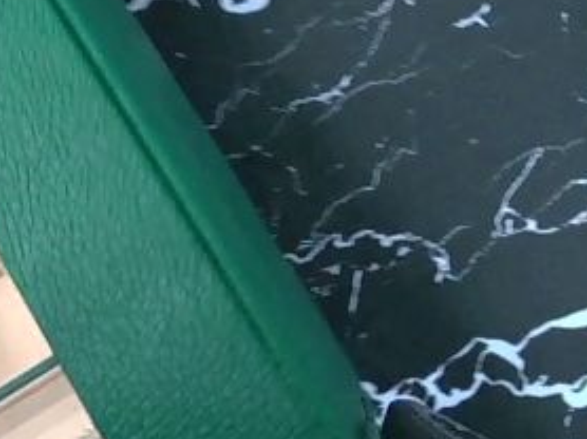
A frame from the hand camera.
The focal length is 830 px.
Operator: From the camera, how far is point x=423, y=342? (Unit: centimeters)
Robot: Depth: 34.1 centimeters.
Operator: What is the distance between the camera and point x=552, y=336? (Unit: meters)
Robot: It's 0.344 meters away.
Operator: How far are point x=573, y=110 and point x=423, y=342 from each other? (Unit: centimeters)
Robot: 11.5 centimeters
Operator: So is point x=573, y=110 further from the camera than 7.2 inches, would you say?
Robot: yep
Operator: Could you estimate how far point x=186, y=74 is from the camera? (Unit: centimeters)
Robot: Somewhere near 36.6 centimeters.
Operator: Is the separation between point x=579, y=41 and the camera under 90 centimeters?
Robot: yep
